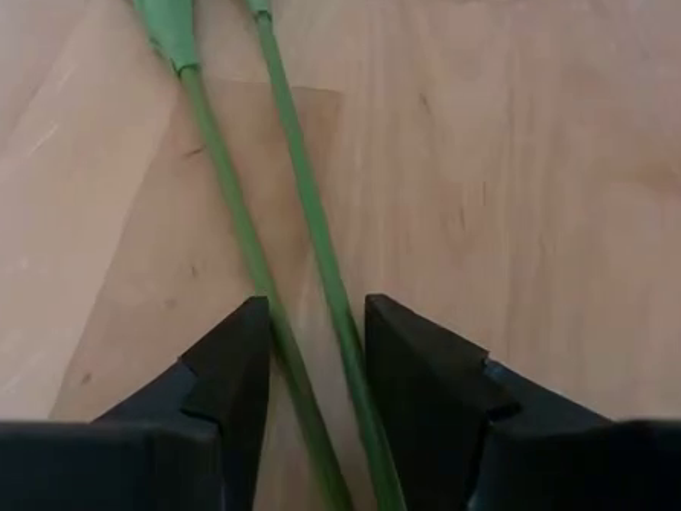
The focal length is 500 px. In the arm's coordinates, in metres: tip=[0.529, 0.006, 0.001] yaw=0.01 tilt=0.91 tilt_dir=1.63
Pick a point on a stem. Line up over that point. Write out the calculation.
Stem: at (289, 353)
Where the gripper would land: (316, 329)
Offset right in the image ≈ -0.006 m
Offset up in the image ≈ -0.005 m
Image right, in the arm's axes = (cos(yaw), sin(yaw)) = (cos(0.01), sin(0.01)) = (1.000, 0.010)
Image up, in the arm's axes = (-sin(yaw), cos(yaw)) = (-0.010, 1.000)
Move = offset right * image right + offset up * image up = -0.006 * (1.000, 0.010) + (-0.005) * (-0.010, 1.000) = (-0.006, -0.005) m
New position = tip + move = (0.529, 0.006) + (-0.006, -0.005) = (0.523, 0.001) m
Length of the move = sqrt((-0.006)^2 + (-0.005)^2) = 0.008 m
Already lined up (within 0.02 m)? 0.008 < 0.02, so yes
